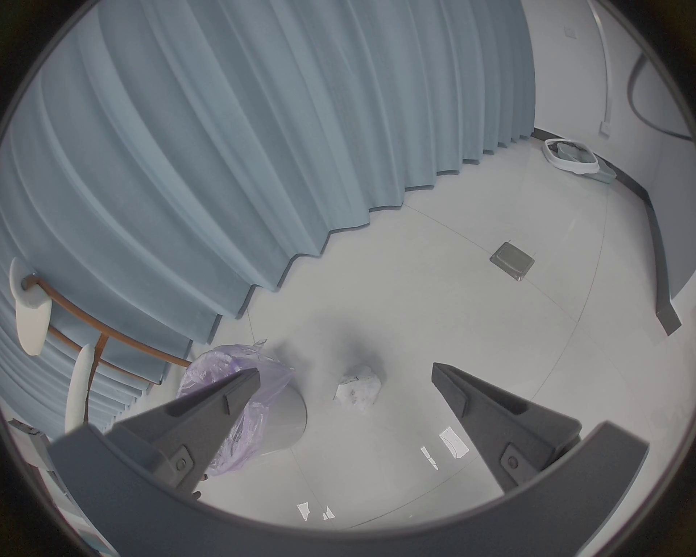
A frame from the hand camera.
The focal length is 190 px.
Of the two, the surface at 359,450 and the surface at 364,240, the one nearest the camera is the surface at 359,450.
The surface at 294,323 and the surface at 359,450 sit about 404 millimeters from each other.
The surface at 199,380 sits 280 millimeters from the camera.
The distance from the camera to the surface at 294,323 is 585 millimeters.
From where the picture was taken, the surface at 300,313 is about 601 millimeters away.
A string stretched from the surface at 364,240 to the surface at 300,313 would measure 355 millimeters.
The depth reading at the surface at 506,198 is 599 millimeters.
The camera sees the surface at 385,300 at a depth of 534 millimeters.
